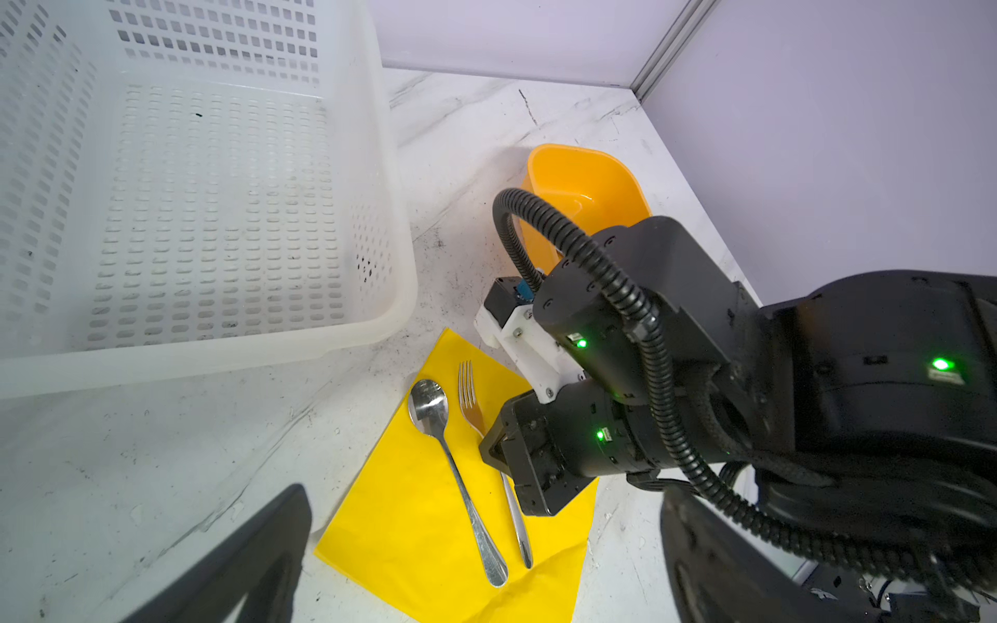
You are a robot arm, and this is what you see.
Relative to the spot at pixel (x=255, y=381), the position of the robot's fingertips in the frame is lower.
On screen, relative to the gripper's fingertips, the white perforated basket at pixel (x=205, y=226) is higher.
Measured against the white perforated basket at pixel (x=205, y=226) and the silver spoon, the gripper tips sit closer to the silver spoon.
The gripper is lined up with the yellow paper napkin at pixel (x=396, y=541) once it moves 68 mm to the left and 179 mm down.
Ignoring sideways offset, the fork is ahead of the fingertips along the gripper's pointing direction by 216 mm.
